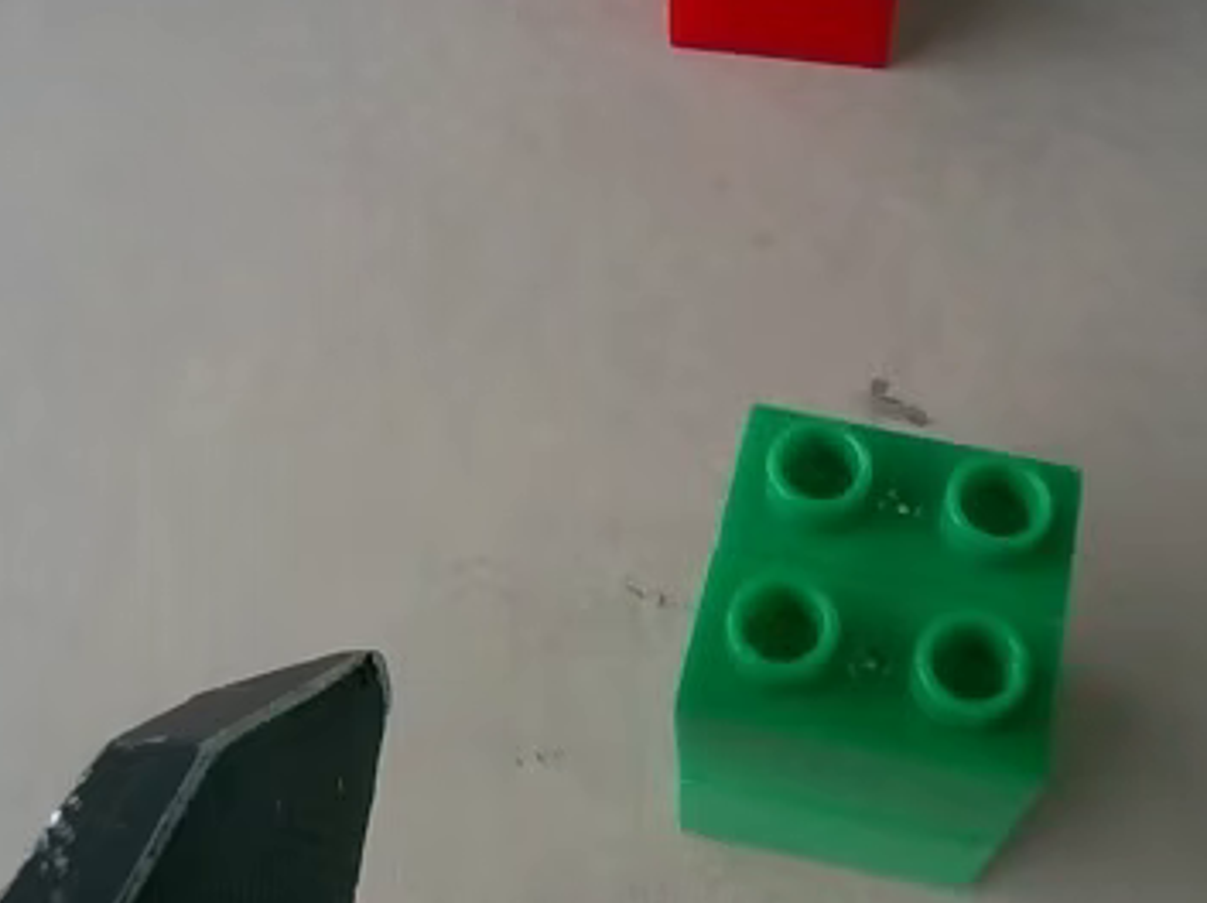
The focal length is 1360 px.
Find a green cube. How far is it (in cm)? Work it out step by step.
Location: (877, 641)
Endpoints: (697, 615), (1059, 687)
Span in pixels = √((1059 - 697)² + (687 - 615)²) = 369 px
Real span ≈ 3.0 cm
Distance = focal length × real span / span in pixels = 1360 × 3.0 / 369 = 11.1 cm
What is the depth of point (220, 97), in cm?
18.4
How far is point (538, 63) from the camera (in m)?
0.186
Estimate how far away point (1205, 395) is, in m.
0.159
